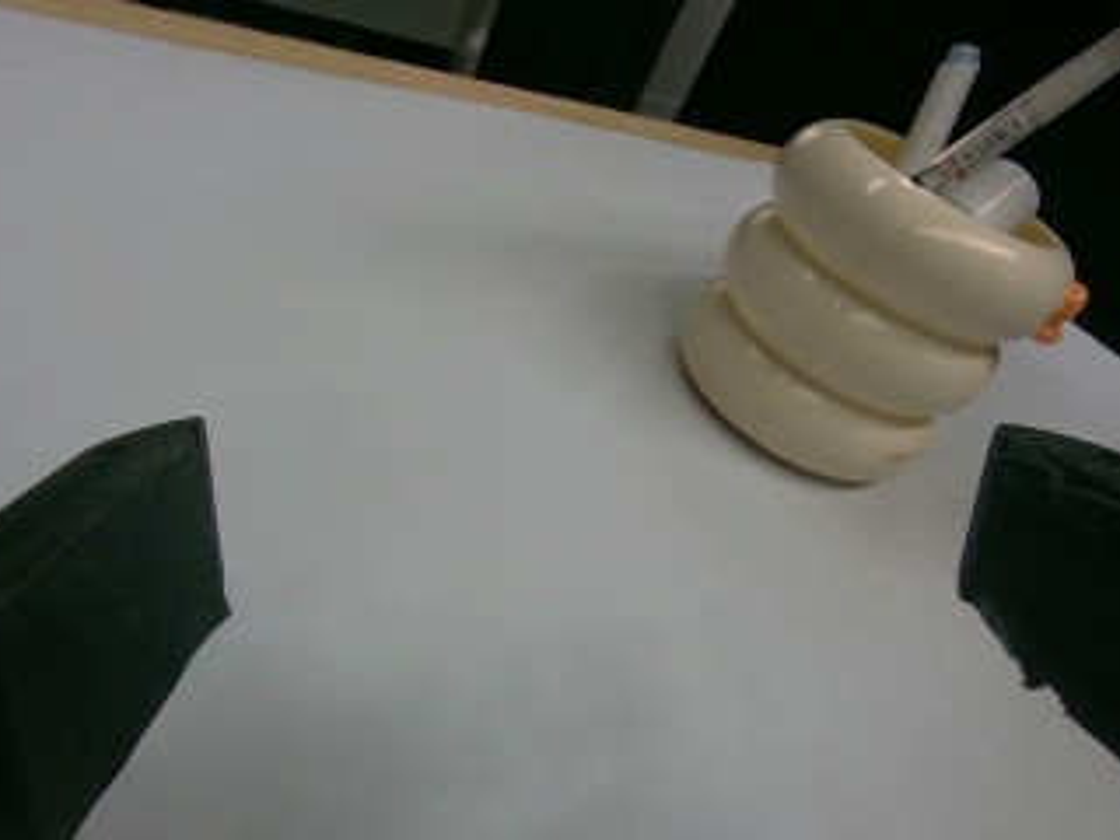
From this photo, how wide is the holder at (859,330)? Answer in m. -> About 0.096 metres.
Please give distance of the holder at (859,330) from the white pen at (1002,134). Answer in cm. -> About 8.6 centimetres.
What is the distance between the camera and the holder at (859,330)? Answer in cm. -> About 23.6 centimetres.
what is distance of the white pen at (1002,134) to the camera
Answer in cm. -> About 24.8 centimetres.
